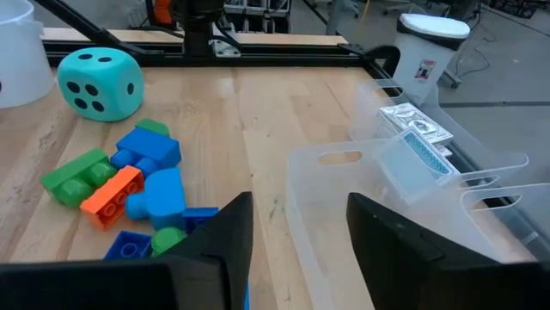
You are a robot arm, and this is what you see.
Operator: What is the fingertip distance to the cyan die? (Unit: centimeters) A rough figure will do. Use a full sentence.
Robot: From the end effector fingertips to the cyan die it is 37 cm.
